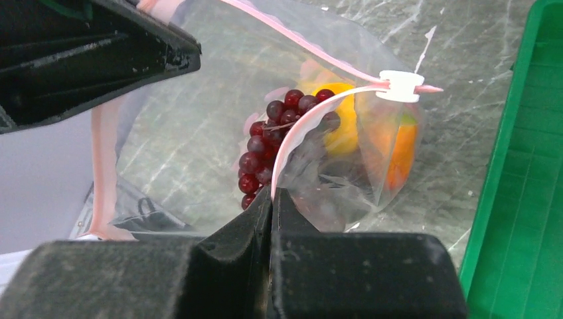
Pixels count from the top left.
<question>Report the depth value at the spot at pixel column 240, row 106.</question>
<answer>around 51.6cm</answer>
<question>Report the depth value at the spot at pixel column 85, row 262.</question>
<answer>around 3.2cm</answer>
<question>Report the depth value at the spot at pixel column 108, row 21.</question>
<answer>around 11.2cm</answer>
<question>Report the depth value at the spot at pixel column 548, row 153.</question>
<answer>around 32.1cm</answer>
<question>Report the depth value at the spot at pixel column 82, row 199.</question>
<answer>around 62.5cm</answer>
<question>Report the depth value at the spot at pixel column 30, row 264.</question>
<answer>around 3.2cm</answer>
